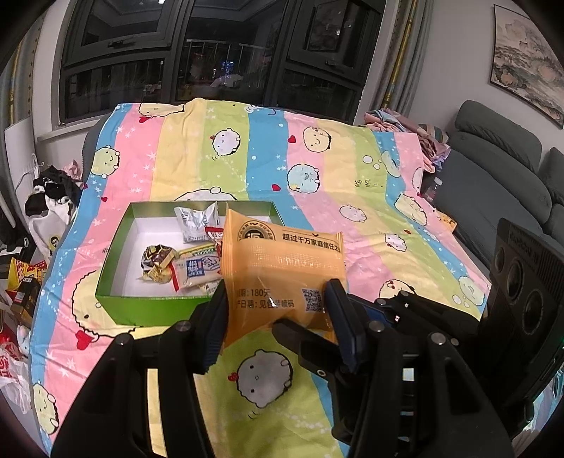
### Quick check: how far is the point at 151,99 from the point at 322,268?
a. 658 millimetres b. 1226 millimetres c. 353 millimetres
b

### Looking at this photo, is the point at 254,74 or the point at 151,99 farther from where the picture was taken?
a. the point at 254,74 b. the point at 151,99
a

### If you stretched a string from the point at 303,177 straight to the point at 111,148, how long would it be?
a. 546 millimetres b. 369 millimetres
a

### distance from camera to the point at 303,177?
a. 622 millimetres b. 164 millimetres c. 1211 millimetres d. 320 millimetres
a

